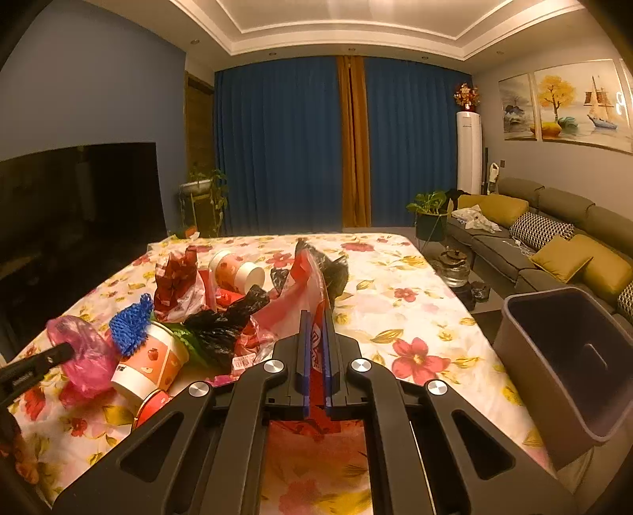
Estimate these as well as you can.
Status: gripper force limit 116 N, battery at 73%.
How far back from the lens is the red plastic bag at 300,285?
0.15 m from the camera.

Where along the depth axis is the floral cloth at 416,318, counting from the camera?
About 0.30 m from the camera.

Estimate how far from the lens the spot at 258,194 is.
It's 3.03 m away.

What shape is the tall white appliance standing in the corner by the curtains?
It is shaped like a tall, upright cylinder.

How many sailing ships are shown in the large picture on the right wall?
There is one sailing ship in the picture.

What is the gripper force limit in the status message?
116 N

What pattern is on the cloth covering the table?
It has a pattern of flowers and leaves on a pale background.

